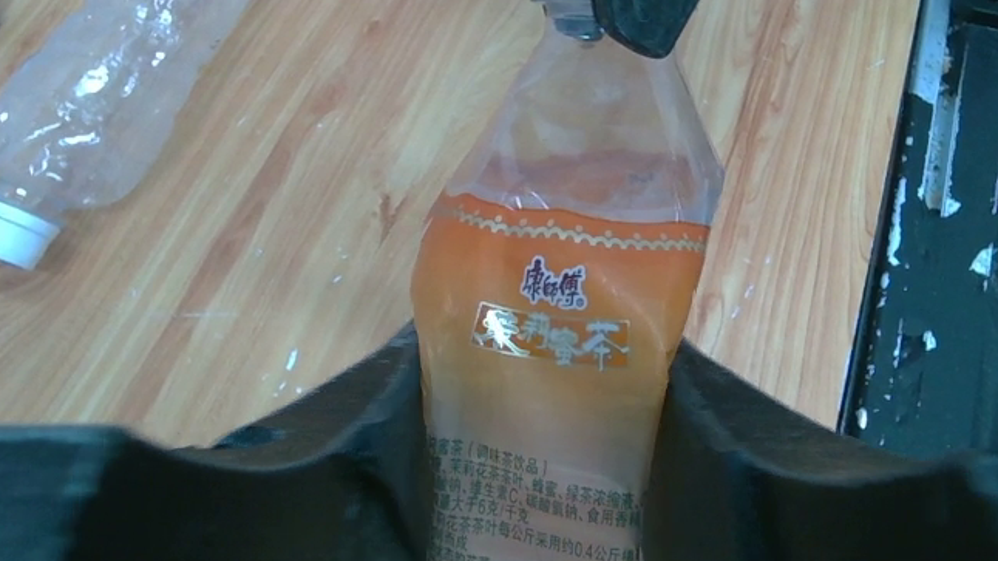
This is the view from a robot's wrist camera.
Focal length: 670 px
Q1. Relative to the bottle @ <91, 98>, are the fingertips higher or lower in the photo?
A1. In the photo, the fingertips appear lower than the bottle @ <91, 98>.

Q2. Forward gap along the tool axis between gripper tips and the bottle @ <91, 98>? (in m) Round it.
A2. The bottle @ <91, 98> is 0.14m ahead.

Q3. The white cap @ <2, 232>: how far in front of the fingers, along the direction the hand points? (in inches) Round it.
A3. Approx. 3in.

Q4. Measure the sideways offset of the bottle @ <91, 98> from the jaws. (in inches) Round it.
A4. Best guess: 7in left.

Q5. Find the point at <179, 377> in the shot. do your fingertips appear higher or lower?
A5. In the shot, the fingertips appear higher than the point at <179, 377>.

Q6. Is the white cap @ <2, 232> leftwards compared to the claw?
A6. Yep.

